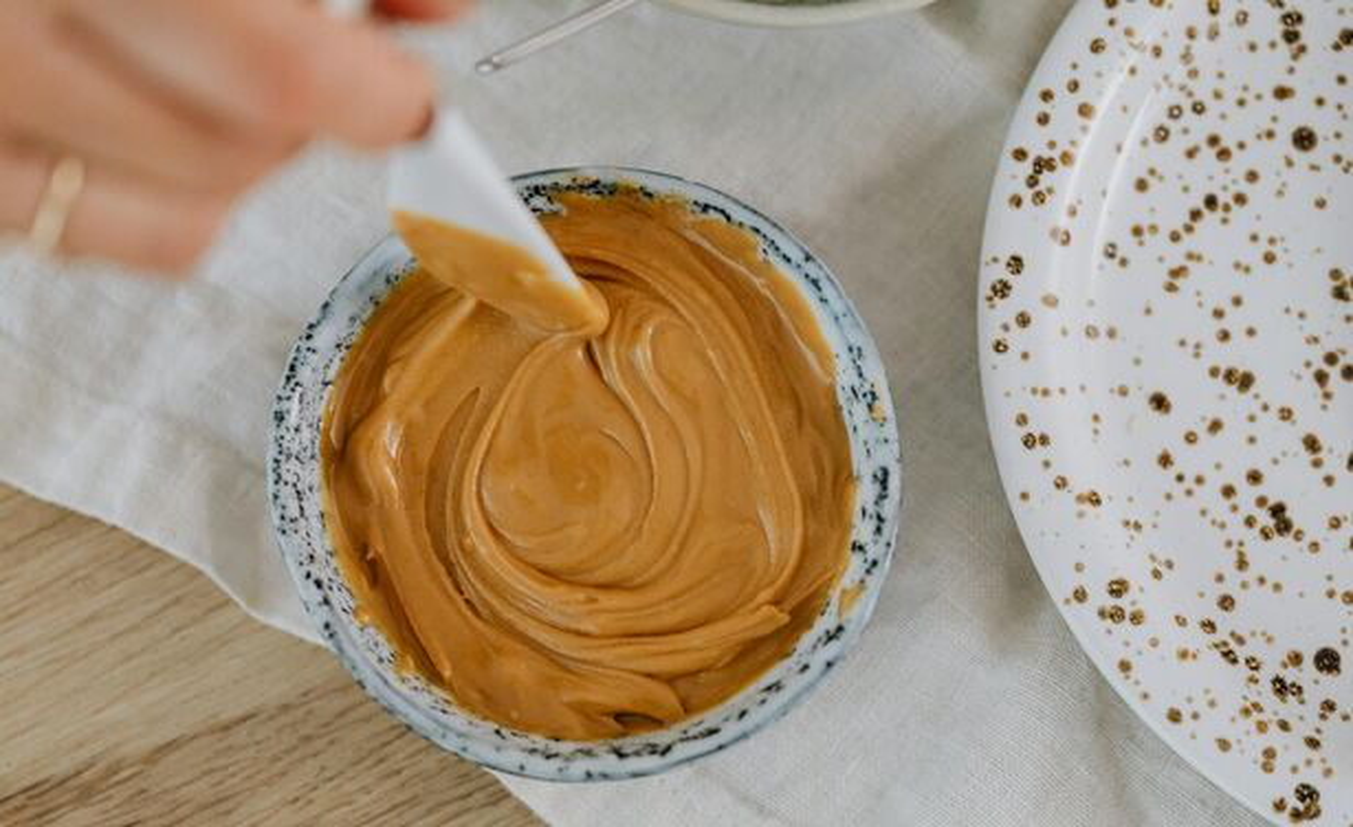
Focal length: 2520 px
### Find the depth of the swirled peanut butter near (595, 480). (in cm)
52.3 cm

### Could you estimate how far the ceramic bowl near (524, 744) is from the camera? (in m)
0.512 m

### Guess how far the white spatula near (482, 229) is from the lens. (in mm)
470 mm

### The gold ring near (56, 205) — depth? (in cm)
40.5 cm

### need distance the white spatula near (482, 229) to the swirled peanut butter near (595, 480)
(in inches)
2.9 in

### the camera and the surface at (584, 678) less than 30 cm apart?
No

